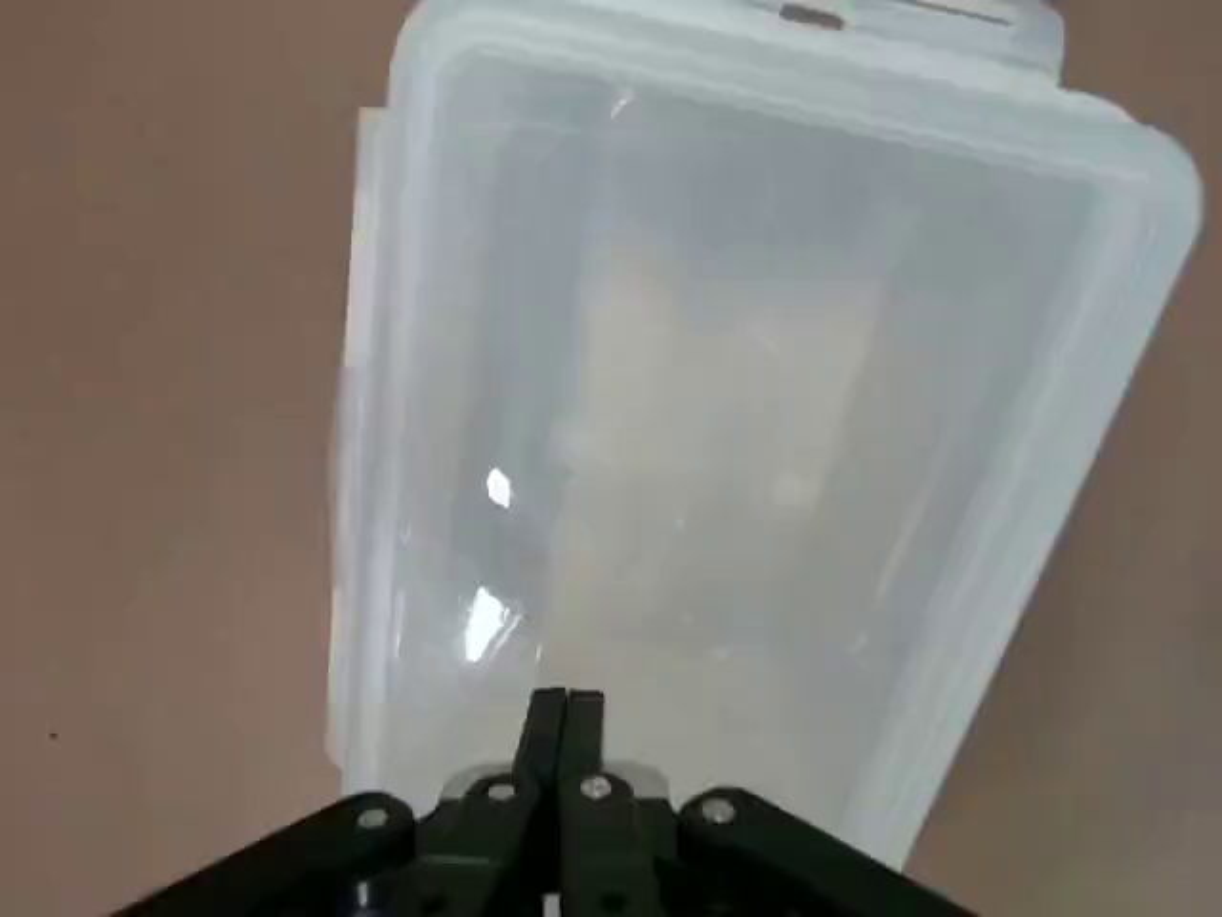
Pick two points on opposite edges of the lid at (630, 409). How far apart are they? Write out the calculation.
True span ≈ 27.8 cm
Edges: (341, 388), (1099, 444)
Span in the image = sqrt((1099 - 341)^2 + (444 - 388)^2) = 760 px
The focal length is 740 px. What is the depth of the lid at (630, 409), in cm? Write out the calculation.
Depth = focal length * true span / span in the image = 740 * 27.8 / 760 = 27.1 cm
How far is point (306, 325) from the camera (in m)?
0.271
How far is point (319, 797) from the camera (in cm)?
35.8
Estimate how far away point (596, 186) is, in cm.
24.6
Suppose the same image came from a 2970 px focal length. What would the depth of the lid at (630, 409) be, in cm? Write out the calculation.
Depth = focal length * true span / span in the image = 2970 * 27.8 / 760 = 108.6 cm
